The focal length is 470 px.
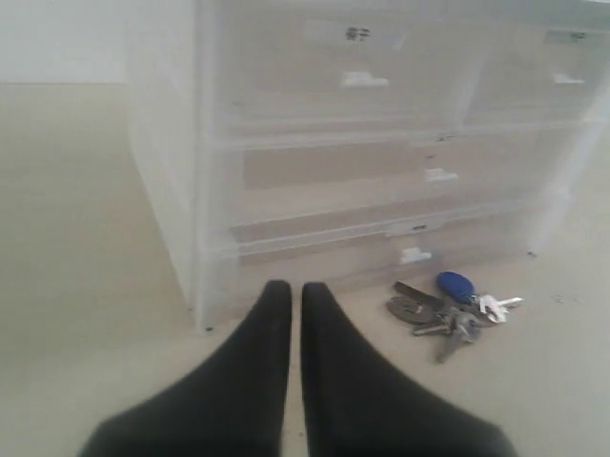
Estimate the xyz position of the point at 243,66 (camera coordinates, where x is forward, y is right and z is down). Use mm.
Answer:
(235, -30, -71)

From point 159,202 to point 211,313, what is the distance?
11.5 centimetres

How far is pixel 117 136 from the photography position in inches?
20.28

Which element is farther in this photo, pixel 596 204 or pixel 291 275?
pixel 596 204

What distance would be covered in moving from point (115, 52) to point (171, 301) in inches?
16.23

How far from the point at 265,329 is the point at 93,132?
485mm

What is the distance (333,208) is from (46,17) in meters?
0.46

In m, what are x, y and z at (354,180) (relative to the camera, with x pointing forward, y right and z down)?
(0.314, 0.034, -0.018)

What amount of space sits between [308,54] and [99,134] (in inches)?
13.67

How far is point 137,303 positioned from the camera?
0.33 m

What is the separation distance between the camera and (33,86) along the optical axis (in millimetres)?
581

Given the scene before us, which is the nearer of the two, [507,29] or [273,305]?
[273,305]

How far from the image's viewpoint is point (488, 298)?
1.267 ft

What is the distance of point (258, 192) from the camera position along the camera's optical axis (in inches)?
11.26

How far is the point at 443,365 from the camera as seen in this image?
12.88 inches

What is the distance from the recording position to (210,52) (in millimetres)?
229

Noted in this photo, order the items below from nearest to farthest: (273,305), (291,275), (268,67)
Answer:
(273,305), (268,67), (291,275)

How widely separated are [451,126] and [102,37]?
0.48 m

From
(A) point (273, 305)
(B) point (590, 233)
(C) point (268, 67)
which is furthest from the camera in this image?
(B) point (590, 233)

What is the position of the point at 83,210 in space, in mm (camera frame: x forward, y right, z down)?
(404, -188, 3)

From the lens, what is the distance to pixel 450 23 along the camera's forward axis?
0.27m

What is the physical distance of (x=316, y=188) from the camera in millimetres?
304
